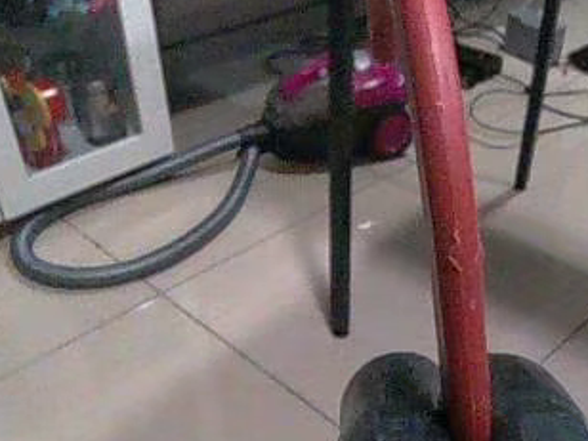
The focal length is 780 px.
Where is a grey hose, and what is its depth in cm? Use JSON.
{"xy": [48, 273], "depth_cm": 118.9}
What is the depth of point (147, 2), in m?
1.25
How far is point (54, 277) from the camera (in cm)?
118.9
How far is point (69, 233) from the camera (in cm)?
129.3
